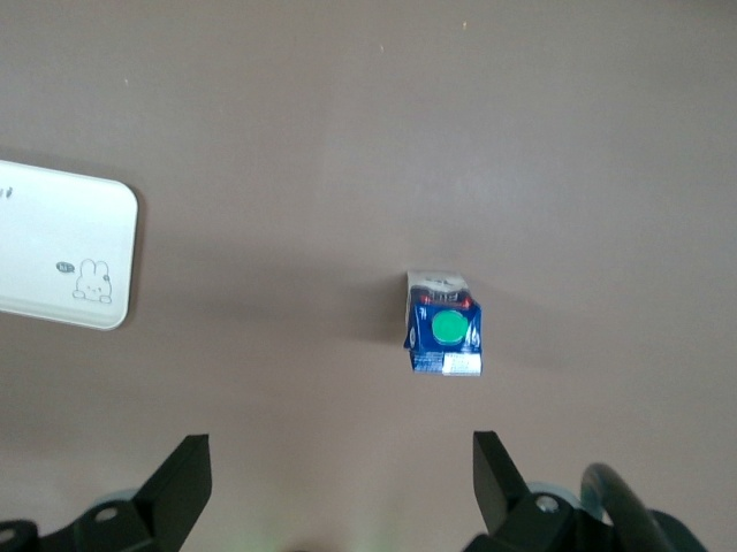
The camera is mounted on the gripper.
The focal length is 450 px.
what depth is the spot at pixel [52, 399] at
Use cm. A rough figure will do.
About 69 cm from the camera.
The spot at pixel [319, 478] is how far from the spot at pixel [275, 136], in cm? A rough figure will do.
Roughly 52 cm in a straight line.
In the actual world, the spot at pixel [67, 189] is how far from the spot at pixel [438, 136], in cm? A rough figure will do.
It comes to 54 cm.
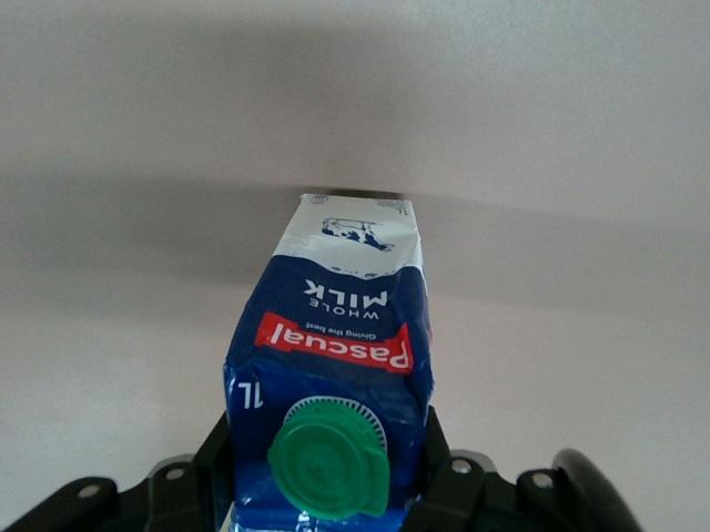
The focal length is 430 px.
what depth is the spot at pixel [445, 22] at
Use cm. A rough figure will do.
About 25 cm from the camera.
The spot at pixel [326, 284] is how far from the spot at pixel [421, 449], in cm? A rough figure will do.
Roughly 8 cm in a straight line.
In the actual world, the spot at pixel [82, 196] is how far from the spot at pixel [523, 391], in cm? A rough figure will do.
It comes to 40 cm.
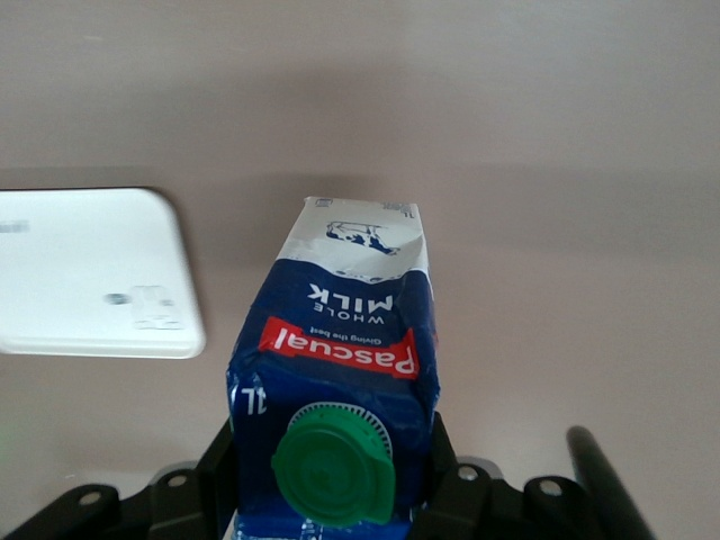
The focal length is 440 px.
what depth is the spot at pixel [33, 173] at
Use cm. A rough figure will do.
About 47 cm from the camera.
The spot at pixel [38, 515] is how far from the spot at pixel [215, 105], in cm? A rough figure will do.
Roughly 39 cm in a straight line.
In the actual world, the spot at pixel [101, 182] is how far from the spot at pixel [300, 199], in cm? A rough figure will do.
It comes to 22 cm.
